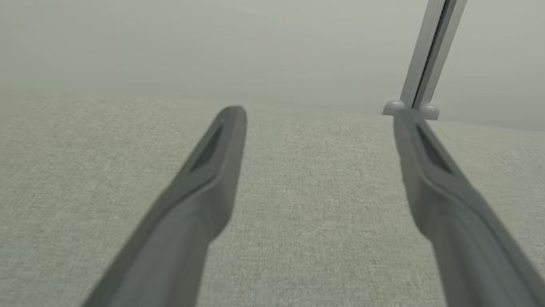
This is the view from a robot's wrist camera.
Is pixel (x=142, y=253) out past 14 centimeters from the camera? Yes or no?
no
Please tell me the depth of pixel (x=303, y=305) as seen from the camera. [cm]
23.2 centimeters
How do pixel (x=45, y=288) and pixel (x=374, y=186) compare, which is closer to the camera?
pixel (x=45, y=288)
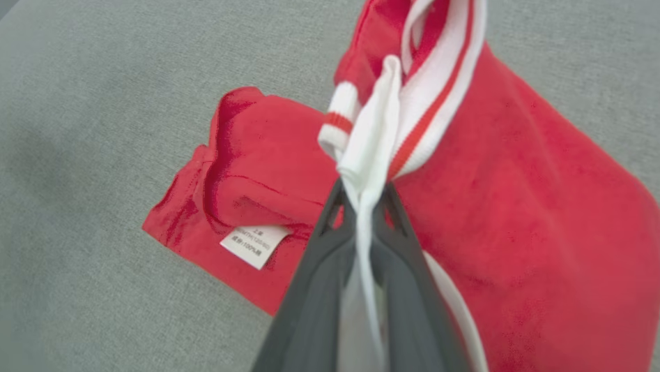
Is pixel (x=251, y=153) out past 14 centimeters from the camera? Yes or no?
yes
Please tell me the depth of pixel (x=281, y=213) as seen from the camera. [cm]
17.4 centimeters
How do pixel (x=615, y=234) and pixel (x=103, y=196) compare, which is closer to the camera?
pixel (x=615, y=234)
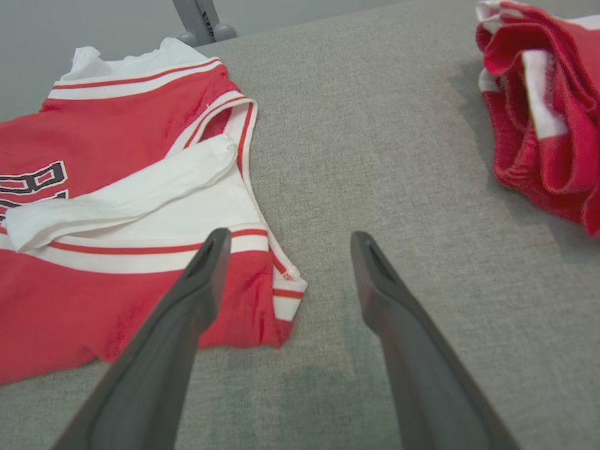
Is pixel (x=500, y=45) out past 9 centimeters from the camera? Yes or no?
yes
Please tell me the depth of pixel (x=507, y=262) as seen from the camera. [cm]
14.7 centimeters
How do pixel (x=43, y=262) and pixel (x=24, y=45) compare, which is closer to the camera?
pixel (x=43, y=262)
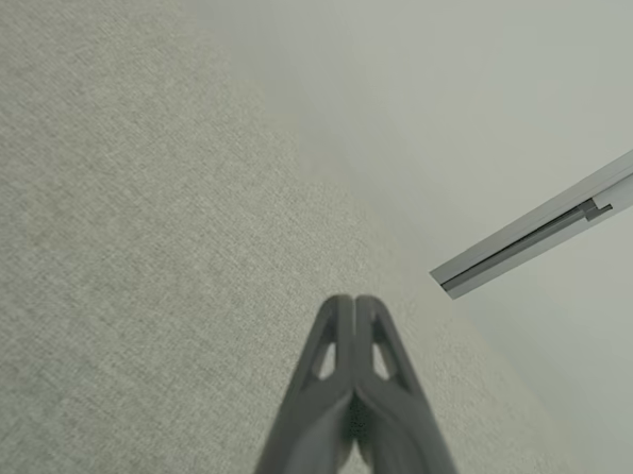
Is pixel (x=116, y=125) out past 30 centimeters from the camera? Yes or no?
no
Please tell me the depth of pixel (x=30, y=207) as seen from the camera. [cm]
19.4 centimeters
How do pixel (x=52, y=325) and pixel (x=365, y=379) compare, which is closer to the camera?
pixel (x=365, y=379)
